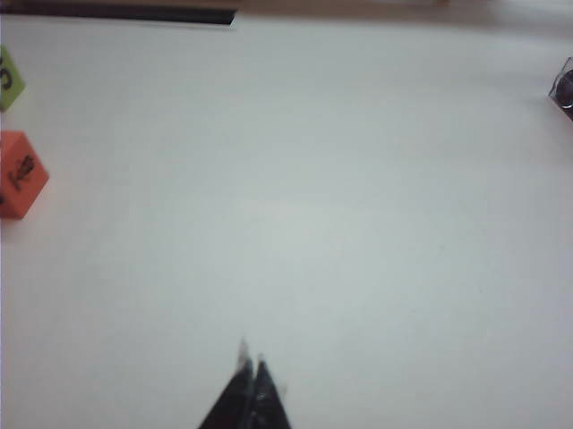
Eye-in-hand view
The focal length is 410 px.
How far in front of the end effector tip, along its axis, is the orange block?
Answer:
Counting only the direction the gripper points, the orange block is ahead of the jaw tips by 9.3 inches.
Sideways adjustment for the orange block?
Answer:
The lateral offset of the orange block from the gripper fingertips is 8.5 inches left.
